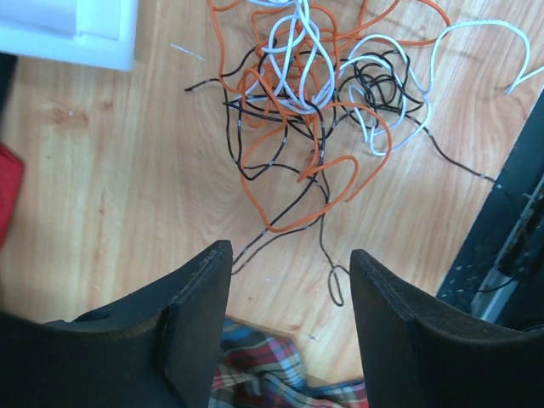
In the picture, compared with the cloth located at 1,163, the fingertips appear lower.
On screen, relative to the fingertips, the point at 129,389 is lower.
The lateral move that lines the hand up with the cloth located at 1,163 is 8 inches left.
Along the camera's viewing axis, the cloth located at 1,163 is 10 inches out.
